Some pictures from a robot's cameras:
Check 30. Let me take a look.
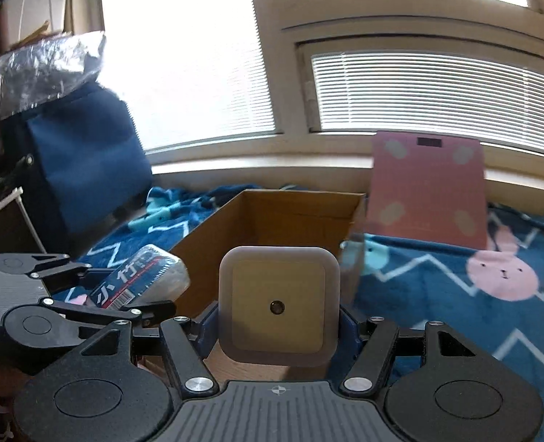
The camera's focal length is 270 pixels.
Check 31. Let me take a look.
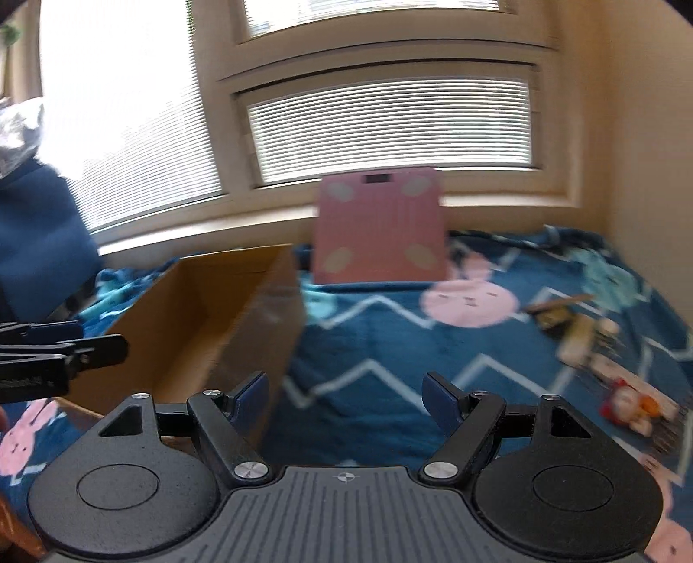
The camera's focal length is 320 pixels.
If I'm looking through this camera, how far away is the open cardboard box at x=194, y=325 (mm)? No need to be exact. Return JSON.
{"estimate_mm": 534}
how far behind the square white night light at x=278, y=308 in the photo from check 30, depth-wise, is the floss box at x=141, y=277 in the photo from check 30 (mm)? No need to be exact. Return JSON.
{"estimate_mm": 82}
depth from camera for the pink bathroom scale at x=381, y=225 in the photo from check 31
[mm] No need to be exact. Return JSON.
{"estimate_mm": 614}
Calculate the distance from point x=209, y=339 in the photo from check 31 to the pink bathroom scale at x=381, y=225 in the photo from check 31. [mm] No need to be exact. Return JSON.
{"estimate_mm": 381}
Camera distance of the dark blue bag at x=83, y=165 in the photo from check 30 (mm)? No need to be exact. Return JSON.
{"estimate_mm": 633}
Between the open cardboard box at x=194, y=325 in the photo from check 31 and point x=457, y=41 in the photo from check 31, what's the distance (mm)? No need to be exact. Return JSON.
{"estimate_mm": 771}
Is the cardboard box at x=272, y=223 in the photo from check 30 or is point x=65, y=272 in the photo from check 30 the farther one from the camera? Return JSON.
{"estimate": "cardboard box at x=272, y=223 in the photo from check 30"}
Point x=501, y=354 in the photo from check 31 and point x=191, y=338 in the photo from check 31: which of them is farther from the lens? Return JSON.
{"estimate": "point x=191, y=338 in the photo from check 31"}
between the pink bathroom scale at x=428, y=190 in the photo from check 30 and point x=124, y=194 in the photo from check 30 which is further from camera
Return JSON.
{"estimate": "point x=124, y=194 in the photo from check 30"}
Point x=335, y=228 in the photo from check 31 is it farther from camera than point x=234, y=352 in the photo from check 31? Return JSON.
{"estimate": true}
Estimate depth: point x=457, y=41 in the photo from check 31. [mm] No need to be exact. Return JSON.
{"estimate_mm": 484}
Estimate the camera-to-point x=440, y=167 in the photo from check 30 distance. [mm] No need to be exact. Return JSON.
{"estimate_mm": 484}
